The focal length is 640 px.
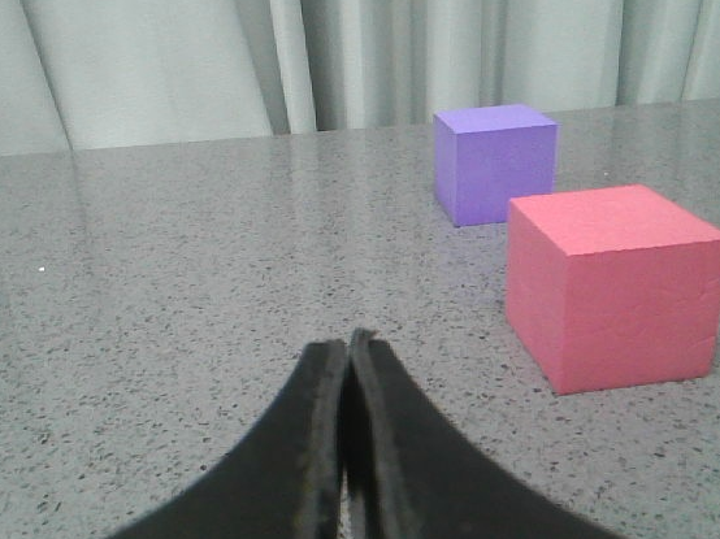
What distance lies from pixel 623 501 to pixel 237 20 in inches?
20.96

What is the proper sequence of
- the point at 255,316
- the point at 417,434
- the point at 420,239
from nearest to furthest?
the point at 417,434 → the point at 255,316 → the point at 420,239

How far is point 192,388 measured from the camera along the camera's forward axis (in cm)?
26.2

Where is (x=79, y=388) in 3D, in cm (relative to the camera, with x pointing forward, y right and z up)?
(26.7, -11.6, -4.9)

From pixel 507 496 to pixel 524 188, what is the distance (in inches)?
13.33

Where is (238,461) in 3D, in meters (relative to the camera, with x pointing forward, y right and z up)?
(0.076, -0.014, -0.023)

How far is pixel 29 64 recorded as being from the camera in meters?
0.576

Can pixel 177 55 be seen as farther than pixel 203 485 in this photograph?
Yes

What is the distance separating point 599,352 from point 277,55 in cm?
48.2

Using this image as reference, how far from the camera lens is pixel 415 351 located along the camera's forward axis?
0.277 meters

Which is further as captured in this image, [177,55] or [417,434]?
[177,55]

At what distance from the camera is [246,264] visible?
36.4cm

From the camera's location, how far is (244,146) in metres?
0.600

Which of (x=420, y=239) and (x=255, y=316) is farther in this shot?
(x=420, y=239)

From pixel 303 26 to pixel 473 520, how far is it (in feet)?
1.977

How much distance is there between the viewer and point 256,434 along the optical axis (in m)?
0.083

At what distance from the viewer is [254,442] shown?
0.081 metres

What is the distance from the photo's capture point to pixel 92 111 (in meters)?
0.609

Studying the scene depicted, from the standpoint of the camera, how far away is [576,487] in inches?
8.10

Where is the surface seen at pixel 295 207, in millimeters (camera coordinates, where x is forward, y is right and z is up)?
(444, -45, 44)

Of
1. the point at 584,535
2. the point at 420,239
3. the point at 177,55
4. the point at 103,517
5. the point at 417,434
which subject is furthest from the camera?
the point at 177,55

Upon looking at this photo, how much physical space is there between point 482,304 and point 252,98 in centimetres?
39.8

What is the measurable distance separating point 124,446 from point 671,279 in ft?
0.670
